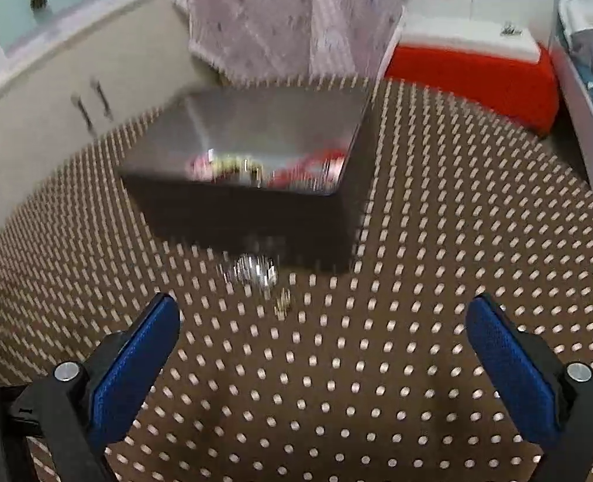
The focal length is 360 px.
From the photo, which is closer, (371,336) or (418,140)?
(371,336)

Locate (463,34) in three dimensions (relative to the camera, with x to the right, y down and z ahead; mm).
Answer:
(628, -766, 1094)

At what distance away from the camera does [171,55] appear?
3.061ft

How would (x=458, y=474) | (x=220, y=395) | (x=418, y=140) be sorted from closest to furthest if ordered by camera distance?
(x=458, y=474), (x=220, y=395), (x=418, y=140)

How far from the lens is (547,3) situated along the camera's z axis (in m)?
0.974

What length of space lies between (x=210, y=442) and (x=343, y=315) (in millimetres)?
97

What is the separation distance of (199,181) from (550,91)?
1.369 metres

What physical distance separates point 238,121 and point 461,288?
0.190m

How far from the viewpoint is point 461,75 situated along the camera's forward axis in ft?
3.690

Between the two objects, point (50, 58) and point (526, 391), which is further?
point (50, 58)

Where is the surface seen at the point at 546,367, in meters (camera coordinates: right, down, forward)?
(0.058, 0.032, 0.068)

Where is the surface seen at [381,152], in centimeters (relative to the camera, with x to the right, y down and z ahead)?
(6.4, -6.7, 26.3)

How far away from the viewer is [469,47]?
42.07 inches

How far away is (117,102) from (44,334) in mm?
805

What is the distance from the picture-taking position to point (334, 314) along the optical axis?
0.625ft

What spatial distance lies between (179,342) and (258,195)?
97 mm

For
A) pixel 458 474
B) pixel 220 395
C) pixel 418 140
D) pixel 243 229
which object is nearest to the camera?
pixel 458 474

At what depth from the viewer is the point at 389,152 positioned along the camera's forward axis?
26.1cm

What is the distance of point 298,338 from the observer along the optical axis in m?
0.187

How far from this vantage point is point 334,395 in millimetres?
163

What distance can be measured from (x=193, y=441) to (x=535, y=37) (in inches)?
68.38

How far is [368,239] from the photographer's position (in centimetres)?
21.7
